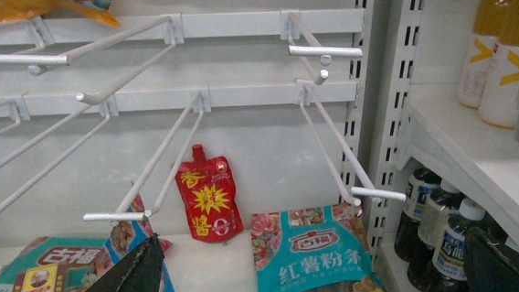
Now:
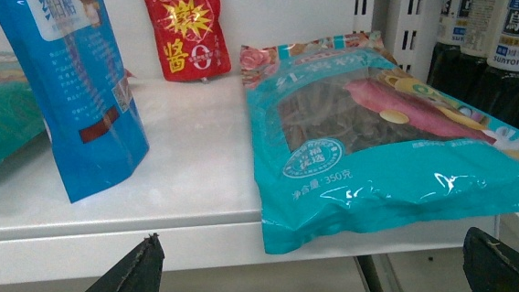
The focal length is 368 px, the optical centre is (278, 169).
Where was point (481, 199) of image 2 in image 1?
out of view
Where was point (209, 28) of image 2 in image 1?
[227, 206]
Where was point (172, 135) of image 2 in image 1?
out of view
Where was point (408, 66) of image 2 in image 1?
[382, 218]
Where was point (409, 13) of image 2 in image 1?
[383, 186]
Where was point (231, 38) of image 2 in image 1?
[244, 207]
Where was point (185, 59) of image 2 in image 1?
[208, 228]
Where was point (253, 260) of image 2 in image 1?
out of view
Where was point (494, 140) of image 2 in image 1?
out of view
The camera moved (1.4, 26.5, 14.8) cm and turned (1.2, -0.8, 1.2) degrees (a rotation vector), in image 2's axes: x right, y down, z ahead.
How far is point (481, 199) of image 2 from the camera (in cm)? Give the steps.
Same point in image 1: out of view, so can't triangulate
Estimated depth ≈ 21.5 cm
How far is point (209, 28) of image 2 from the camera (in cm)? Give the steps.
Same point in image 1: (227, 206)
Lens distortion: small
Corrected for the turn = (227, 206) rotated by (-1.2, 0.8, -1.2) degrees = (233, 215)
Disparity in y = 215 − 28 = 187 px
Pixels from centre = 215 − 169 = 46 px
Depth = (focal length × move down − pixels from centre × move ahead) / disparity = (368 × 26.5 − 46 × 14.8) / 187 = (9752 − 680.8) / 187 = 9071.2 / 187 = 48.5 cm
